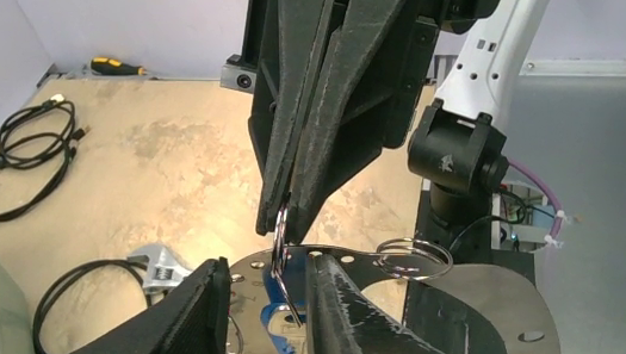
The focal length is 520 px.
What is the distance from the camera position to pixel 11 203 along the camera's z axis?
2.404 feet

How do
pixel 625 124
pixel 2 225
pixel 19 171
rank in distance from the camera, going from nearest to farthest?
pixel 625 124 < pixel 2 225 < pixel 19 171

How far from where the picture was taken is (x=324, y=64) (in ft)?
0.485

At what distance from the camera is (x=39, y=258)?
0.651 m

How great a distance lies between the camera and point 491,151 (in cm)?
48.3

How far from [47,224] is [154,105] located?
0.844ft

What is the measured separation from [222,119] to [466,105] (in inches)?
16.41

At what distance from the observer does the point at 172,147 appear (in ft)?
2.489

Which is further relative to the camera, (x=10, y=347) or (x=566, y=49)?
(x=566, y=49)

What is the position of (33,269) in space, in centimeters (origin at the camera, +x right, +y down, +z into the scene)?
(-35.5, 11.8, 63.9)

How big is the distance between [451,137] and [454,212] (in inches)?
4.25

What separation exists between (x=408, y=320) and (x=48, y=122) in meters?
0.673

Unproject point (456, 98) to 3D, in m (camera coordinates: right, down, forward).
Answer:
(0.132, -0.073, 0.480)

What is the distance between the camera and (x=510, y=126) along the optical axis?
2.188ft

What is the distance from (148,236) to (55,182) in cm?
20.0

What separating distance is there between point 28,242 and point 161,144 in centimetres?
22.6

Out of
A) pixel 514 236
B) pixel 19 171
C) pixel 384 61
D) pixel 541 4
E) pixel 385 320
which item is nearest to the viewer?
pixel 385 320

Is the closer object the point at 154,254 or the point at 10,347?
the point at 10,347

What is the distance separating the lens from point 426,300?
1.729ft

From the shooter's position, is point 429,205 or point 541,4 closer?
point 541,4

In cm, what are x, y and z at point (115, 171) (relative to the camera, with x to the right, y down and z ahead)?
(-29.0, -0.9, 74.2)

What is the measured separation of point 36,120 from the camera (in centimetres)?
85.4

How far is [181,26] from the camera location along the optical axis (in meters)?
0.860
